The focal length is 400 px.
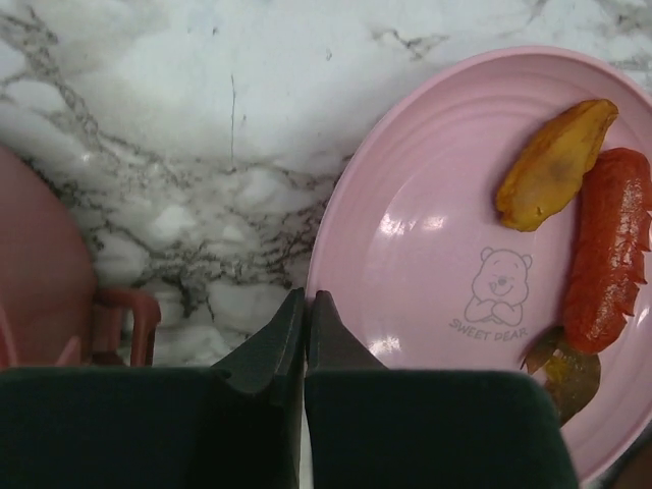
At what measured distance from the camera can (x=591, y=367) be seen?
0.20 m

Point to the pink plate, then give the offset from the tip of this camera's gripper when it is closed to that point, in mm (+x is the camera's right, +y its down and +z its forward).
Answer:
(408, 255), offset (41, -16, 23)

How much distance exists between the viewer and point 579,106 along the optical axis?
0.547 feet

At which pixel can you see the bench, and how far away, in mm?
(204, 102), 151 mm

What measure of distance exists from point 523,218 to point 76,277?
0.17m

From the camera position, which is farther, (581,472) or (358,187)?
(581,472)

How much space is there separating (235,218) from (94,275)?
0.06 meters

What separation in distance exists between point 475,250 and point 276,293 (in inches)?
3.59

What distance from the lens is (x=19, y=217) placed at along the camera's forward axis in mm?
111

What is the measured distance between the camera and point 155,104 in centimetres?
14.7

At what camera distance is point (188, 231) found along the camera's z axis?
15.8 cm

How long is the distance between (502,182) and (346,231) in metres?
0.08

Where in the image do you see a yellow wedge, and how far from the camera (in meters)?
(555, 163), 0.166 meters

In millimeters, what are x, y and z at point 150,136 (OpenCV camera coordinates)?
(-67, -42, 149)

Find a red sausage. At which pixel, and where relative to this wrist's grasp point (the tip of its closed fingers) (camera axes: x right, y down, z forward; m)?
(611, 245), offset (0.132, -0.021, 0.027)

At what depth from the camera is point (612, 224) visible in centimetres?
17.5

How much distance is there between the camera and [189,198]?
15.6 cm

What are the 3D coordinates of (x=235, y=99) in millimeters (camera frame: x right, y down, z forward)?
(-36, -58, 154)

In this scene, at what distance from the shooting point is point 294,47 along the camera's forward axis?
0.16m

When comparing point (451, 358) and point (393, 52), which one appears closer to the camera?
point (393, 52)

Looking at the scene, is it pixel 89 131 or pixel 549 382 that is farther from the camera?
pixel 549 382
